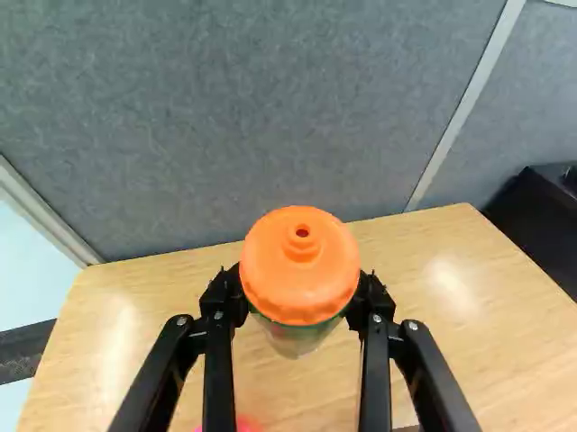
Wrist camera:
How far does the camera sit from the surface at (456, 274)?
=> about 19.6in
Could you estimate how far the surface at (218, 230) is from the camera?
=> about 21.2in
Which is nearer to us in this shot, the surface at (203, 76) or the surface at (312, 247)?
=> the surface at (312, 247)
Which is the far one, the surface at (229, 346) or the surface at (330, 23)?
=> the surface at (330, 23)
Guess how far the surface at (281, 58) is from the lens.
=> about 12.6in
